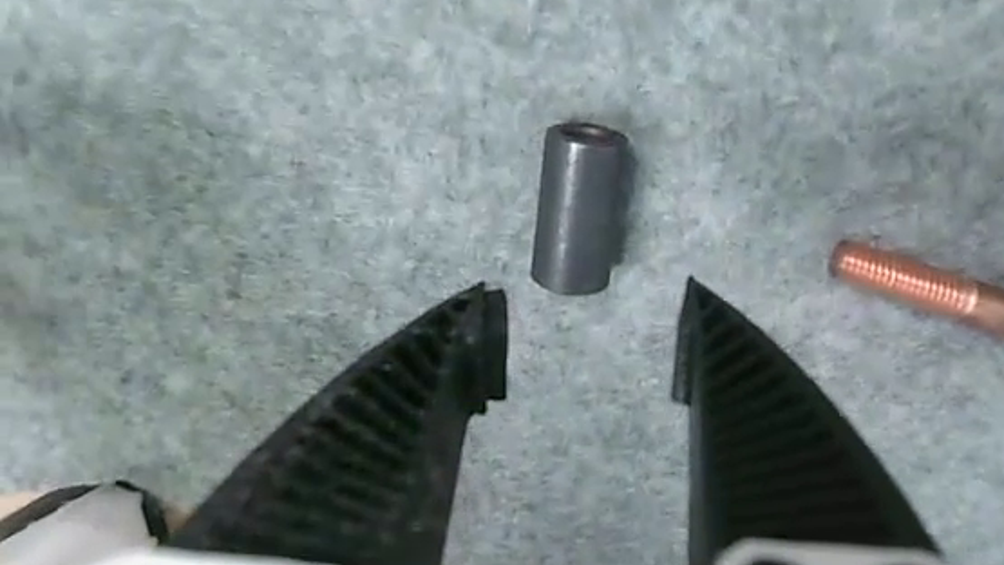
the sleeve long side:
3.7 cm
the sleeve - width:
2.1 cm
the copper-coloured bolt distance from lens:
17.3 cm
